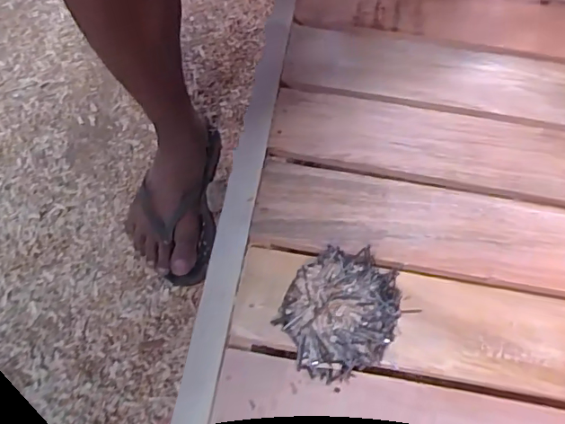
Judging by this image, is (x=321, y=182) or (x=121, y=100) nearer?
(x=321, y=182)

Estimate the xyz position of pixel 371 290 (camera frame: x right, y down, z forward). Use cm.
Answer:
(5.9, 5.2, 33.8)

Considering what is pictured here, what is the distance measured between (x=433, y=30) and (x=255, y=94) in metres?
0.179

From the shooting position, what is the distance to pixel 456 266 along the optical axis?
1.252ft

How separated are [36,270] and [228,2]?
1.984 ft

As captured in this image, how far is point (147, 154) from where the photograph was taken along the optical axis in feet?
2.675

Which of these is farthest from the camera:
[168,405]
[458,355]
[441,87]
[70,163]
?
[70,163]

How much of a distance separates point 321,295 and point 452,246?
11.6cm

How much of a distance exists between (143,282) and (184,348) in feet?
0.362

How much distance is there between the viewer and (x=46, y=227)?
28.27 inches

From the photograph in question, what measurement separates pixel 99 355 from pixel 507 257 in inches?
20.86

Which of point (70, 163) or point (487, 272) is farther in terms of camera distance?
point (70, 163)

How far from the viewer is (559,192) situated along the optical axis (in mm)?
407

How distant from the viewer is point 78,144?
31.34 inches

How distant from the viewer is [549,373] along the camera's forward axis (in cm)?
34.9

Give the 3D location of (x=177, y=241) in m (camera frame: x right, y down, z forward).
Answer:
(-0.148, 0.041, 0.722)

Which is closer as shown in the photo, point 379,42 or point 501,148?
point 501,148

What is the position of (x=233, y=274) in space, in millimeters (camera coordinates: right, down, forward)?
(-35, 46, 375)

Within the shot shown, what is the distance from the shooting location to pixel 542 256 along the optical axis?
1.256 ft

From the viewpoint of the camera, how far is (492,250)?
15.16 inches

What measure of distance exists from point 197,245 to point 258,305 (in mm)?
388

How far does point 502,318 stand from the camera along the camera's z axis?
0.364 m

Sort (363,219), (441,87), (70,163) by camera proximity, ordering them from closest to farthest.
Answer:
(363,219)
(441,87)
(70,163)
